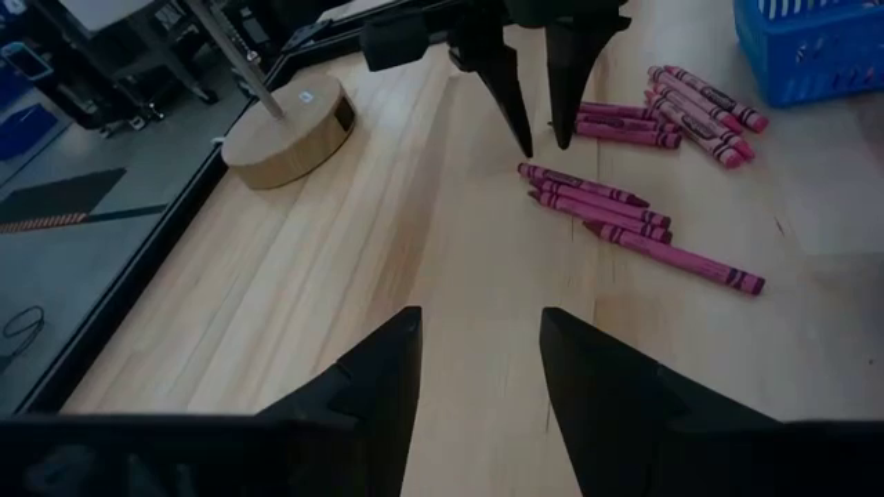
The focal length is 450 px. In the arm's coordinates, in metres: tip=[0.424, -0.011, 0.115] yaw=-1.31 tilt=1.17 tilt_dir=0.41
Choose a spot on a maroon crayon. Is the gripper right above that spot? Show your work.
Maroon crayon: pixel (544, 185)
Where the gripper would land: (564, 482)
Error right in the image: about 0.024 m (measured parallel to the ground, though from here the point appears left of the landing spot)
Error up in the image: about 0.170 m
Image right, in the arm's axes = (cos(yaw), sin(yaw)) = (cos(-1.31), sin(-1.31)) = (0.258, -0.966)
Image up, in the arm's axes = (-sin(yaw), cos(yaw)) = (0.966, 0.258)
Move = error right * image right + error up * image up = 0.024 * (0.258, -0.966) + 0.170 * (0.966, 0.258) = (0.170, 0.021) m
Goal = tip + move = (0.424, -0.011) + (0.170, 0.021) = (0.594, 0.010) m
Length of the move = sqrt(0.170^2 + 0.021^2) = 0.171 m
Lined up (within 0.02 m)? 0.171 >= 0.02, so no
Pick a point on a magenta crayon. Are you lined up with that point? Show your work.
Magenta crayon: pixel (716, 271)
Where the gripper would land: (564, 482)
Error right in the image: about 0.090 m
Error up in the image: about 0.080 m
Image right, in the arm's axes = (cos(yaw), sin(yaw)) = (cos(-1.31), sin(-1.31)) = (0.258, -0.966)
Image up, in the arm's axes = (-sin(yaw), cos(yaw)) = (0.966, 0.258)
Move = error right * image right + error up * image up = 0.090 * (0.258, -0.966) + 0.080 * (0.966, 0.258) = (0.101, -0.066) m
Goal = tip + move = (0.424, -0.011) + (0.101, -0.066) = (0.525, -0.077) m
Length of the move = sqrt(0.101^2 + (-0.066)^2) = 0.121 m
Lined up (within 0.02 m)? 0.121 >= 0.02, so no
